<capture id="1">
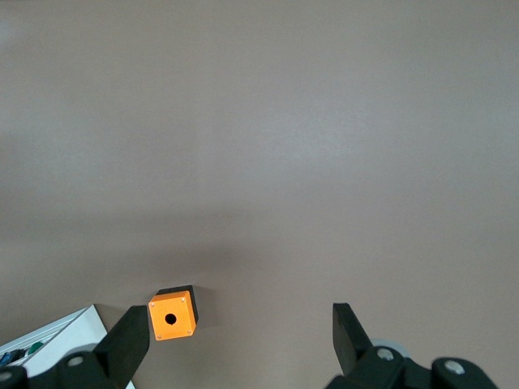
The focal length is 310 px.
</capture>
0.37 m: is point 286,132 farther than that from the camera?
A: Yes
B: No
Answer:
A
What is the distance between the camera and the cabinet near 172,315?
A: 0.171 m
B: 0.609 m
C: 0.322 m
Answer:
B
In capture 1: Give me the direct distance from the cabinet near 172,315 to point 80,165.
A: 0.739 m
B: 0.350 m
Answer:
B
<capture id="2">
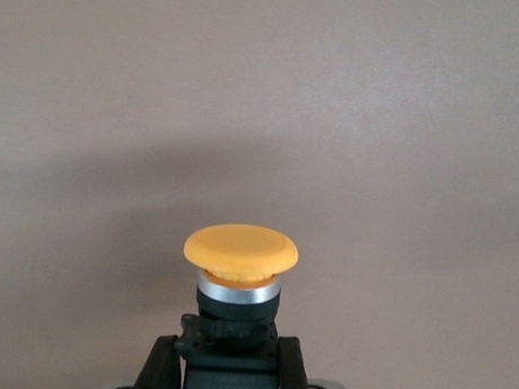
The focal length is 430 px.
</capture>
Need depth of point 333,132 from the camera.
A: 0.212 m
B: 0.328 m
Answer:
B
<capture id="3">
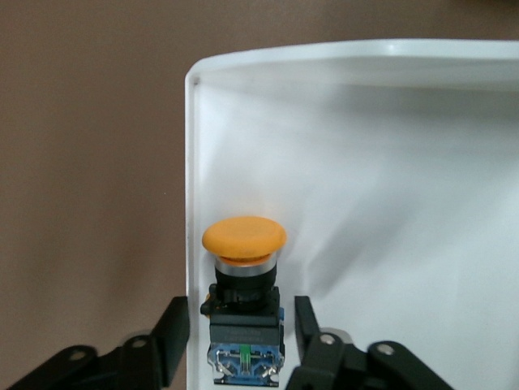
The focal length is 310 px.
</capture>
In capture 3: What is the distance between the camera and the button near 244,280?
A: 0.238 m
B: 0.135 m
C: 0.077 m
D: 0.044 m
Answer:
B
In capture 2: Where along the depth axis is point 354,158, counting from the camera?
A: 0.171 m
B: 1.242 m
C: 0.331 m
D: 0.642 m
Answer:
C
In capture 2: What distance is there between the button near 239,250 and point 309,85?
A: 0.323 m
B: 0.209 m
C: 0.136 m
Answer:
B
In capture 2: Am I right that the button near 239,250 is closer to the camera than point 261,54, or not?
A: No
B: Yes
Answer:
B
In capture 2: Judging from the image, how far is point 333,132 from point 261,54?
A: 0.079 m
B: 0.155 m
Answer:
A
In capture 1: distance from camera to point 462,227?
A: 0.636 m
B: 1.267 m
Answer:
A
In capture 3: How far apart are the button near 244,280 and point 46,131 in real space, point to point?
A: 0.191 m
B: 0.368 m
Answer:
B
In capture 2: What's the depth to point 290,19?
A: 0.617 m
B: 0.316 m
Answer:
B
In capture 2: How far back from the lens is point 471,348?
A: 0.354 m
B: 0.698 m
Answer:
A
